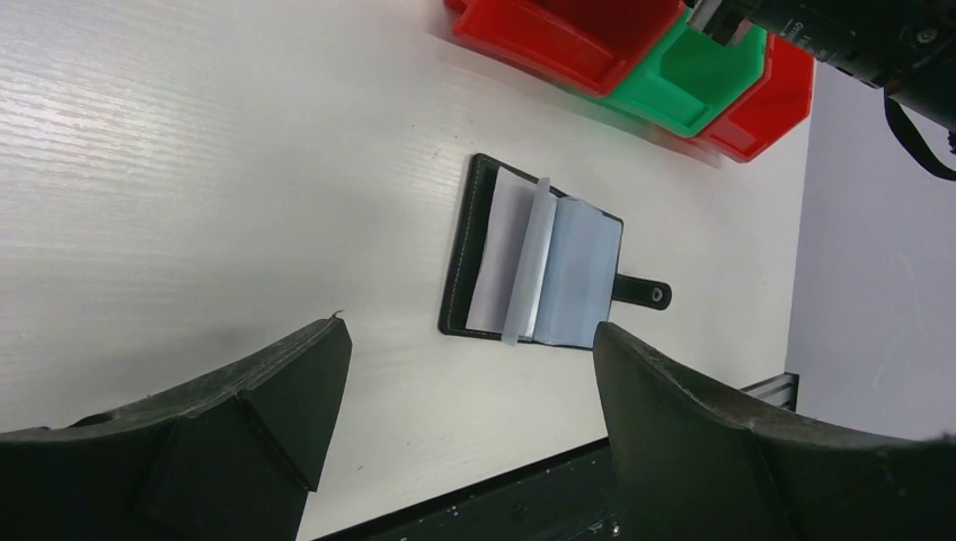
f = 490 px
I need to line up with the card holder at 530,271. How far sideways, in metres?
0.031 m to the right
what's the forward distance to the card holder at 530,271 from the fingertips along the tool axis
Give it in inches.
4.4 in
